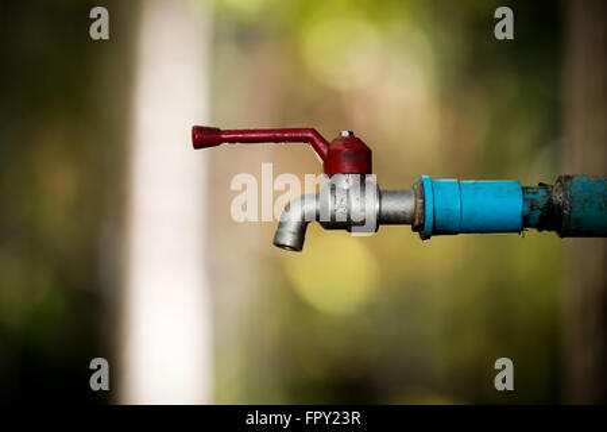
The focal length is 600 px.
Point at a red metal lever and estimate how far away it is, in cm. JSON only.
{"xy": [329, 154], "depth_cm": 31.4}
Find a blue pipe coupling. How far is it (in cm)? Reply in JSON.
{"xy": [471, 207], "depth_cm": 30.3}
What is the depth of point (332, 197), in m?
0.309
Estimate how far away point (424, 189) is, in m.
0.307
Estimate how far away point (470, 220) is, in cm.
30.4
